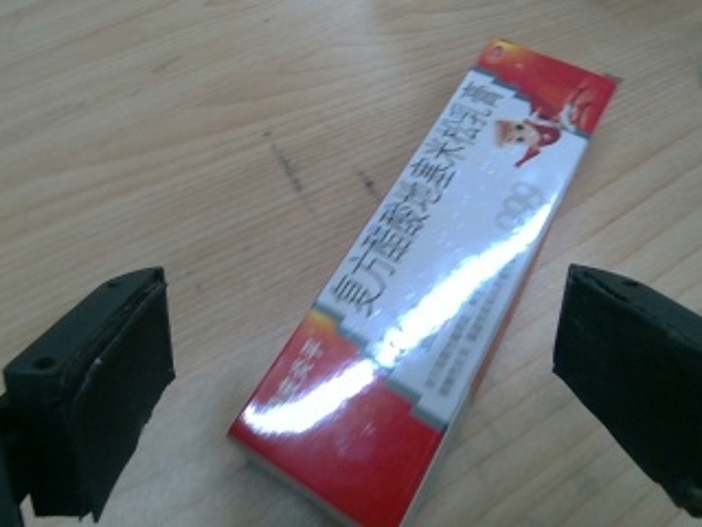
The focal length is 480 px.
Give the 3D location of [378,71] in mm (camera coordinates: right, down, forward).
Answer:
(10, -72, 179)

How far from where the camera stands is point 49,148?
16.1 centimetres

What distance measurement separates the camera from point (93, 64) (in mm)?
180

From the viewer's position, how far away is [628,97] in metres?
0.174

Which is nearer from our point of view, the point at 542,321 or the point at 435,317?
the point at 435,317

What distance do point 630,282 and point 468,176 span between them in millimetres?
51

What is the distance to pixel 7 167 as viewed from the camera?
0.515ft

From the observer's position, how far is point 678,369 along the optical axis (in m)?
0.073

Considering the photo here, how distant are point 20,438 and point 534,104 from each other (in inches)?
5.59

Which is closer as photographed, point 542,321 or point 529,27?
point 542,321

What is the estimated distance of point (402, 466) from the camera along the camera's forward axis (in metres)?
0.097

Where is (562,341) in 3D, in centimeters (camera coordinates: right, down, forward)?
(4.2, 1.6, 9.9)

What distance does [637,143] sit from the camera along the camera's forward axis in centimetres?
16.4

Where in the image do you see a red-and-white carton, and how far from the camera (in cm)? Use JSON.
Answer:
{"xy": [439, 286], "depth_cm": 11.4}

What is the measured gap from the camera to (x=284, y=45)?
186 mm

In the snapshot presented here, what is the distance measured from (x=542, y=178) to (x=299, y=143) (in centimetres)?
7.9

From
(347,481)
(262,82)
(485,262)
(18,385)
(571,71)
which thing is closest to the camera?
(18,385)

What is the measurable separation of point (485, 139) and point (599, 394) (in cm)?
7.3
